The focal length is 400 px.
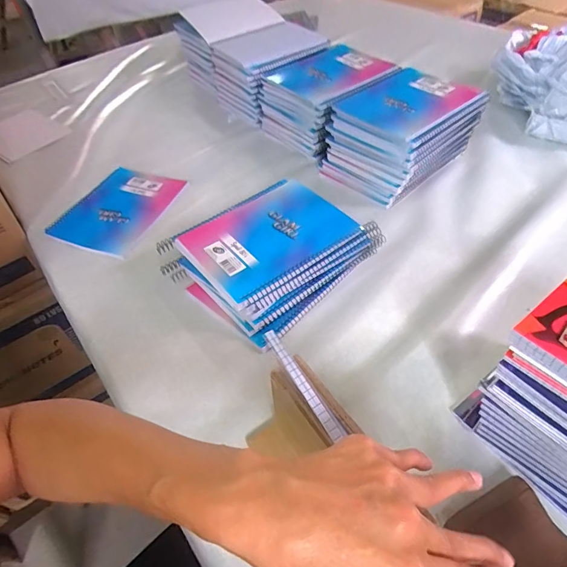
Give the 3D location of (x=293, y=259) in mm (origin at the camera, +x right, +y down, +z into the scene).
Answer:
(13, -31, 509)

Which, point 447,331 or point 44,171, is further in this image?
point 44,171

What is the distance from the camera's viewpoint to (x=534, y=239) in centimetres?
57.5

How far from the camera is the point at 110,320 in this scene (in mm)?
545

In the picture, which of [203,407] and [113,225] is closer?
[203,407]

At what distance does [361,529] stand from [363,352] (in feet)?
0.938

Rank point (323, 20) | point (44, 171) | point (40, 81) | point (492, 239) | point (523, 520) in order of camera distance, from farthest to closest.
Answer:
point (323, 20) > point (40, 81) > point (44, 171) > point (492, 239) > point (523, 520)

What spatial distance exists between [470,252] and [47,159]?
0.835 meters

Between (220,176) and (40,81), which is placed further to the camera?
(40,81)

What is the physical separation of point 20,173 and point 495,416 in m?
0.899

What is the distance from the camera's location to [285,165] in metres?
0.757

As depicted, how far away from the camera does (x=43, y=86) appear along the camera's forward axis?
1.120 metres

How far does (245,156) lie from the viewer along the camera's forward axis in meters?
0.748

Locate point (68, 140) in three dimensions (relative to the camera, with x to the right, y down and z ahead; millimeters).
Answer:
(-470, -312, 883)

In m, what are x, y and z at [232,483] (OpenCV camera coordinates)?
(-0.027, 0.105, 0.213)

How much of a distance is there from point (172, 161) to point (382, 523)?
75.9 centimetres

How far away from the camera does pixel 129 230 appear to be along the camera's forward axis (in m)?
0.651

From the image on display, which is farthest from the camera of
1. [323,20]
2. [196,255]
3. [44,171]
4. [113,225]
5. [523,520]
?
[323,20]

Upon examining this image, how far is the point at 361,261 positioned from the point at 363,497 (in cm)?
39.9

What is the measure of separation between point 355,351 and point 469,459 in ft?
0.508

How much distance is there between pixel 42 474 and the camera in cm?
27.0

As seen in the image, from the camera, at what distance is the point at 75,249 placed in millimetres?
616

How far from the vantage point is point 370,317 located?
50.7 cm
